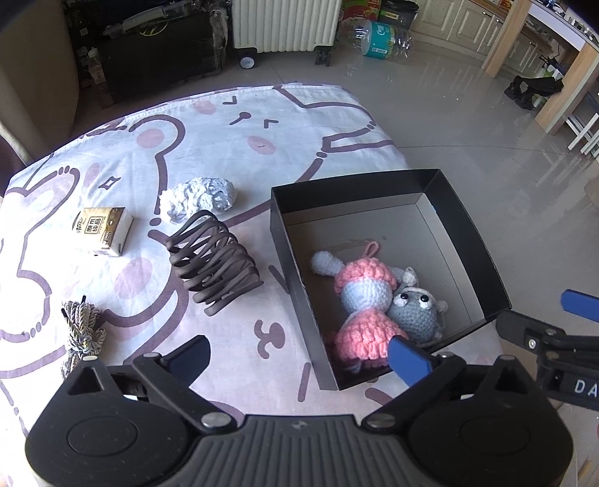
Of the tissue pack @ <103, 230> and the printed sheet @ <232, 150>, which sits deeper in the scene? The printed sheet.
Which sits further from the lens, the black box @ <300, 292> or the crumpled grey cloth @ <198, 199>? The crumpled grey cloth.
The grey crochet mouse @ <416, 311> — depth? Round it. Approximately 22 cm.
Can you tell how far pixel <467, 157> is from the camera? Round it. Approximately 67 cm.
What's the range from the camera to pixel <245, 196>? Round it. Approximately 31 cm.
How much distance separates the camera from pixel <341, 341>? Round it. Approximately 21 cm.
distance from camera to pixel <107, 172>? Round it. Approximately 32 cm.
